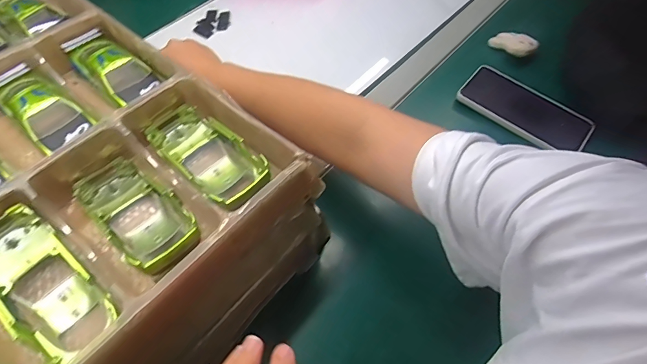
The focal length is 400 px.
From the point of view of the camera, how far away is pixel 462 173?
0.30m

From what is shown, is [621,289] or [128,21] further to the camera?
[128,21]

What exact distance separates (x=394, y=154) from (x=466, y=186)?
8.0 centimetres

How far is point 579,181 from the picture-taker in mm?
241

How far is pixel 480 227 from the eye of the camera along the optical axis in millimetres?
291

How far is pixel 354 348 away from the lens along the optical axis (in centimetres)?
45.8

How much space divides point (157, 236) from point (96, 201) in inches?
2.81

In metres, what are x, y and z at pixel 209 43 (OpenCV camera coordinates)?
(-0.177, -0.216, 0.623)

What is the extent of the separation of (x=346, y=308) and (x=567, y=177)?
1.023 feet

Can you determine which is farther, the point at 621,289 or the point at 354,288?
the point at 354,288

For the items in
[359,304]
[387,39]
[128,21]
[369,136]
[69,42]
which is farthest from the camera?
[387,39]

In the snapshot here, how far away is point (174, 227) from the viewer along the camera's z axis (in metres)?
0.32

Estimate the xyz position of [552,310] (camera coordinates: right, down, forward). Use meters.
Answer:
(0.138, 0.077, 0.240)

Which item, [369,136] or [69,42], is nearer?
[369,136]

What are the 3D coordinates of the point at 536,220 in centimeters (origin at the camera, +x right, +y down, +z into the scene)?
(13.2, 2.4, 24.8)

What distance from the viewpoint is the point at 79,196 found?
33.2 centimetres

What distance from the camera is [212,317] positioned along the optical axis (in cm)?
32.4

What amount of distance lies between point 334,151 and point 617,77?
0.51 metres

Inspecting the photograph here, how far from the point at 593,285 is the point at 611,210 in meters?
0.04

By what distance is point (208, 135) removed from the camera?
365 mm

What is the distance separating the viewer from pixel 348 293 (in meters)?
0.49

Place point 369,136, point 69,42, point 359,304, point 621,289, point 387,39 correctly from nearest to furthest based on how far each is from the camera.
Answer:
point 621,289, point 369,136, point 69,42, point 359,304, point 387,39

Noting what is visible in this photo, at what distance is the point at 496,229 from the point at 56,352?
0.31 m
